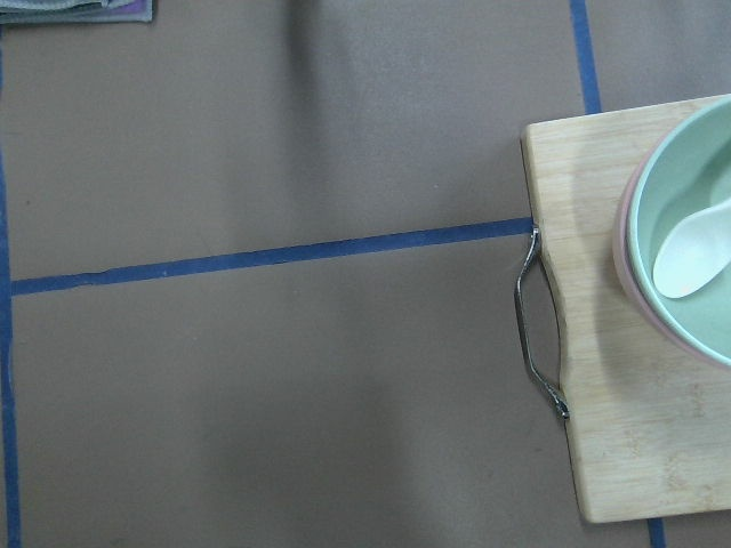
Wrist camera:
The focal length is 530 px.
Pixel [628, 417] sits 30.7 centimeters from the camera.
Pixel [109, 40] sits 36.9 centimeters from the camera.
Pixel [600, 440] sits 30.8 centimeters from the camera.
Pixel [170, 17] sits 36.6 centimeters from the camera.
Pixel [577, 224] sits 31.9 centimeters from the camera.
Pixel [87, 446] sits 34.6 centimeters from the camera.
